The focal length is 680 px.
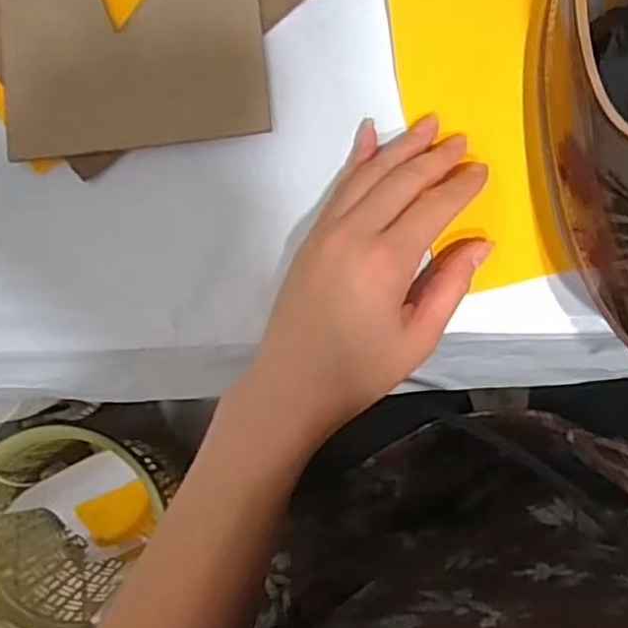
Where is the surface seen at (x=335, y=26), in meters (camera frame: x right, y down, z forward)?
(0.012, -0.156, 0.360)

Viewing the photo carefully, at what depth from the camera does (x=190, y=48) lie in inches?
14.44

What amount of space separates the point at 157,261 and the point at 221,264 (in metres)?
0.034

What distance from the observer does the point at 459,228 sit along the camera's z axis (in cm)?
35.0

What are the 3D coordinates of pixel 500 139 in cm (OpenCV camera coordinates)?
(10.0, -9.3, 35.0)

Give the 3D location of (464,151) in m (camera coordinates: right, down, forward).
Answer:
(0.078, -0.084, 0.342)

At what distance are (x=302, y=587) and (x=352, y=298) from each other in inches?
9.39

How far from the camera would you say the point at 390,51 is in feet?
1.168

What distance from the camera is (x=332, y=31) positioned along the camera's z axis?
1.181 feet

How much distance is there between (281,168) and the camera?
0.359m

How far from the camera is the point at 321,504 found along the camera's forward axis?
0.455 metres

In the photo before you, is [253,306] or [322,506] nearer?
[253,306]

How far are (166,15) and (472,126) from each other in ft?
0.579

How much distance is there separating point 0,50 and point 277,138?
0.159 metres

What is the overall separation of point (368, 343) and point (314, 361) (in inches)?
0.99

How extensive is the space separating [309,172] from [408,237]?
8.7 centimetres

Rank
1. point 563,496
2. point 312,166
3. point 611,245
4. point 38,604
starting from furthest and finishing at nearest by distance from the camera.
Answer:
point 38,604, point 563,496, point 312,166, point 611,245

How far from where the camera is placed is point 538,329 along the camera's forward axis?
1.144 ft

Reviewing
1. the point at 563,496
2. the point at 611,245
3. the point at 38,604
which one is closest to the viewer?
the point at 611,245

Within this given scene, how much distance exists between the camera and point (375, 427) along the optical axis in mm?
454

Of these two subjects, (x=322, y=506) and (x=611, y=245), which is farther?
(x=322, y=506)

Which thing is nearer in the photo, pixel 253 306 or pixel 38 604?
pixel 253 306

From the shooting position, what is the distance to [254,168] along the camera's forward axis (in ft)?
1.180
